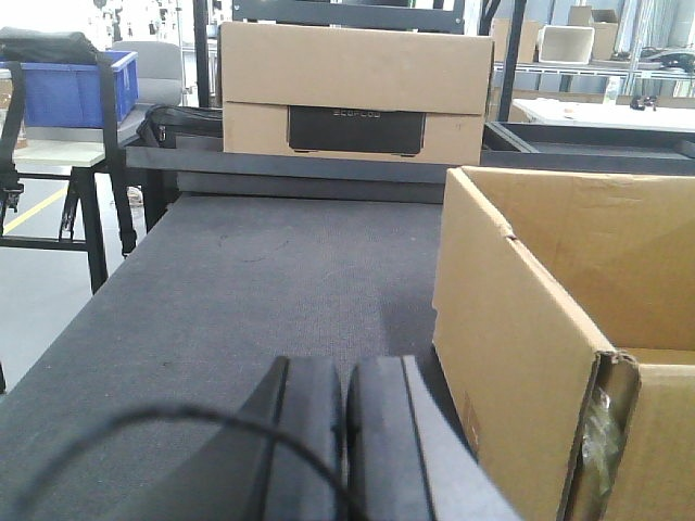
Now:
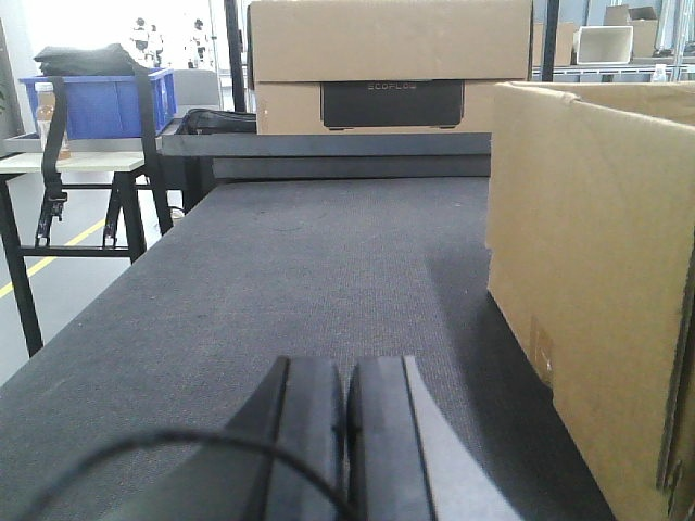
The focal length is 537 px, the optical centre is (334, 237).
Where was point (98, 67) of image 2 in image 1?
[59, 56]
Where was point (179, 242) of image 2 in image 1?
[143, 270]
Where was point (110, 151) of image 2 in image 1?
[68, 141]
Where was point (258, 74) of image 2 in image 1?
[227, 93]
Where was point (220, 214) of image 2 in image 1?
[185, 236]
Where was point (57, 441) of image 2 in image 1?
[34, 504]
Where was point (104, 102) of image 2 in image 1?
[65, 91]
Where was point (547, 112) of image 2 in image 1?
[488, 232]
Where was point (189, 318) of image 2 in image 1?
[155, 365]
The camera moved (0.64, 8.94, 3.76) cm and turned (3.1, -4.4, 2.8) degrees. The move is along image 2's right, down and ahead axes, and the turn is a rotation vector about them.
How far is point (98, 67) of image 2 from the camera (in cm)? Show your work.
Same point in image 1: (59, 56)
Lens distortion: small
Without the rotation = (59, 56) rotated by (-3.1, 4.4, -2.8) degrees = (106, 105)
Shift in y = 105 - 67 = 38 px
Pixels from centre = 105 - 237 = -132 px
Depth = (focal length × move down - pixels from centre × move ahead) / shift = (537 × 8.94 - (-132) × 3.76) / 38 = (4800.78 - (-496.32)) / 38 = 5297.1 / 38 = 139.4 cm
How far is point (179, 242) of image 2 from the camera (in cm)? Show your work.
Same point in image 1: (143, 270)
Lens distortion: small
Without the rotation = (143, 270) rotated by (-3.1, 4.4, -2.8) degrees = (190, 306)
Shift in y = 306 - 242 = 64 px
Pixels from centre = 306 - 237 = 69 px
Depth = (focal length × move down - pixels from centre × move ahead) / shift = (537 × 8.94 - 69 × 3.76) / 64 = (4800.78 - 259.44) / 64 = 4541.34 / 64 = 71.0 cm
